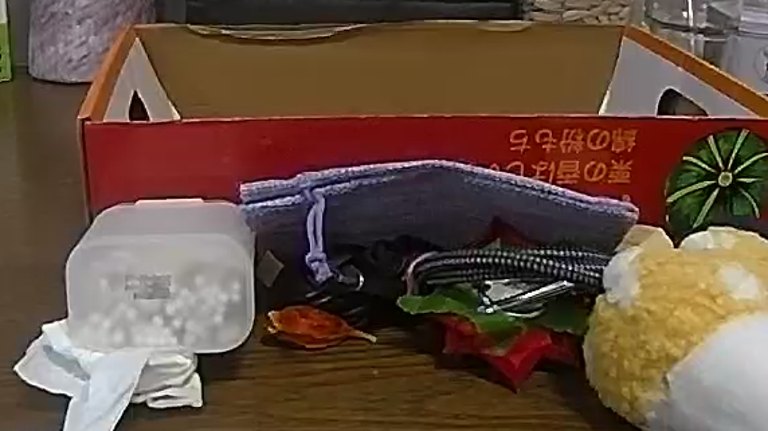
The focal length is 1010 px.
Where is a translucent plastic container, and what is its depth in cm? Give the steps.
Location: (164, 273)
Endpoints: (66, 275), (253, 275)
Apparent size = 253 - 66 = 187 px
True size ≈ 6.4 cm
Distance = focal length × true size / apparent size = 1010 × 6.4 / 187 = 34.6 cm
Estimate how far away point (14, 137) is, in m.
0.651
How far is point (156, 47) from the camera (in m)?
0.623
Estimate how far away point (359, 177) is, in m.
0.355
